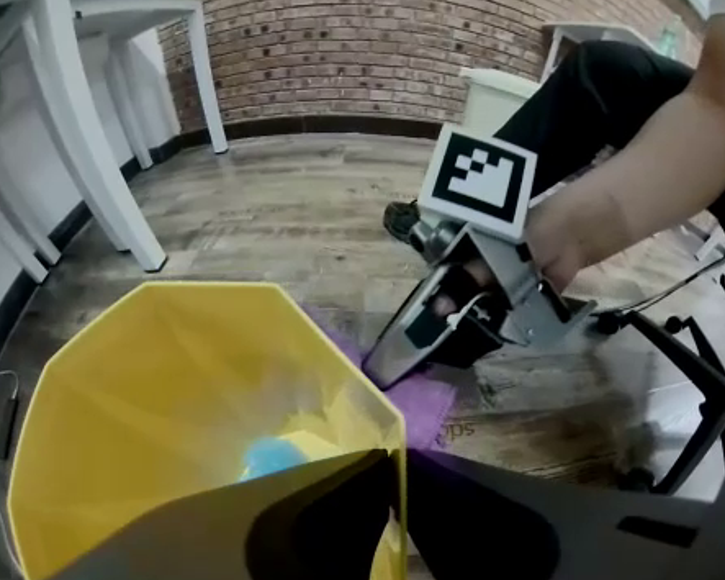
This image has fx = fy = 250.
> Find the depth of the point at (x=393, y=305). [meters]
0.490m
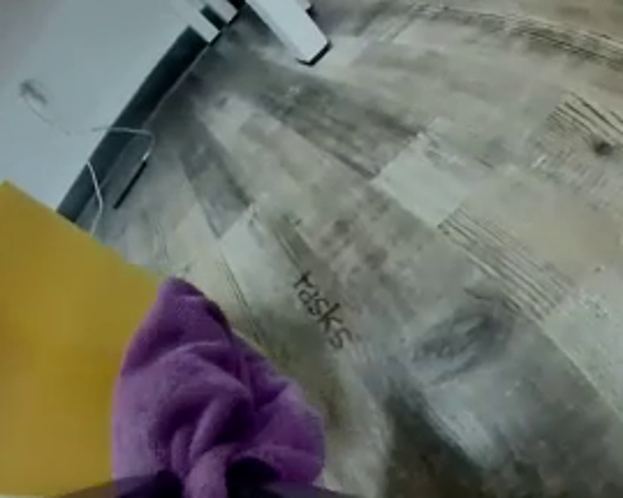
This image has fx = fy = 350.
> Find the depth of the point at (x=397, y=473). [meters]
0.239m
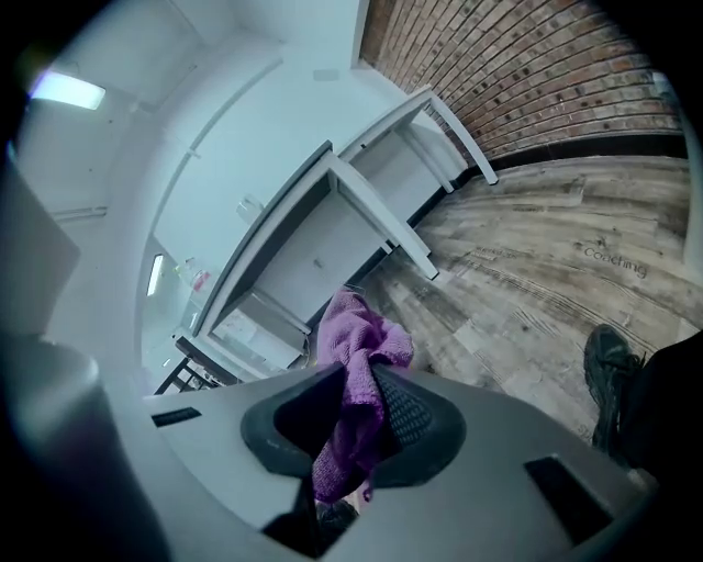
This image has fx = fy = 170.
> Find the depth of the point at (x=427, y=234). [meters]
1.142m
